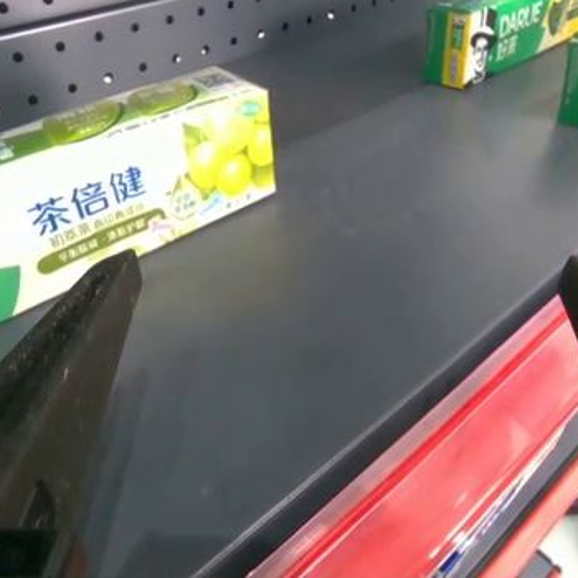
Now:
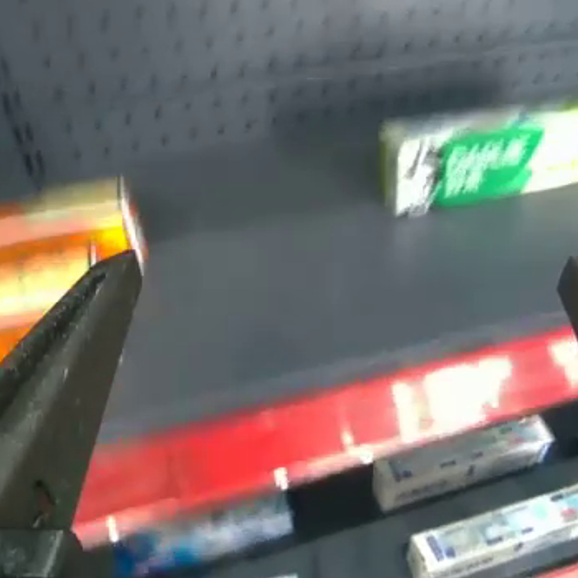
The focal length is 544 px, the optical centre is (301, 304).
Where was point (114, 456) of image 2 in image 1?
out of view
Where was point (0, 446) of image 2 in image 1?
on the gripper
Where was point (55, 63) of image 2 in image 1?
out of view
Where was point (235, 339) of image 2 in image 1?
out of view
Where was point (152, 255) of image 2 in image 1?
out of view
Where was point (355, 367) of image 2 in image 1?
out of view
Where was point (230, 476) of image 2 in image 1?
out of view
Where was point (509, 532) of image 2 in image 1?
out of view
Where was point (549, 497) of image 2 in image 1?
out of view
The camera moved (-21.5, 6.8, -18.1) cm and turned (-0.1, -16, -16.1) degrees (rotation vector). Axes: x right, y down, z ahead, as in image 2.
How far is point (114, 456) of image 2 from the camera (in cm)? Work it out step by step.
Same point in image 1: out of view, so can't triangulate
Depth ≈ 25.9 cm
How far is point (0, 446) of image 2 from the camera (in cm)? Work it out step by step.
Same point in image 1: it moves with the camera, so can't triangulate
Depth ≈ 7.4 cm
